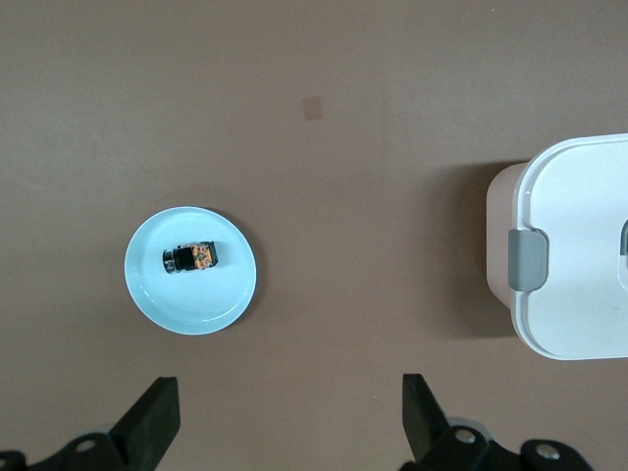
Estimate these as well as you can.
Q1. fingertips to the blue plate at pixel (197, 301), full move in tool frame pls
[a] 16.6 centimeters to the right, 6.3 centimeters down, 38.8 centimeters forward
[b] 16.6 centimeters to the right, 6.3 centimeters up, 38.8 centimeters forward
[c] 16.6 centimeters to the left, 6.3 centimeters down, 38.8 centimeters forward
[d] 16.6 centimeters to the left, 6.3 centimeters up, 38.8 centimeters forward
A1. [c] 16.6 centimeters to the left, 6.3 centimeters down, 38.8 centimeters forward

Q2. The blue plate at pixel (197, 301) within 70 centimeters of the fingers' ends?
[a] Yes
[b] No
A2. [a] Yes

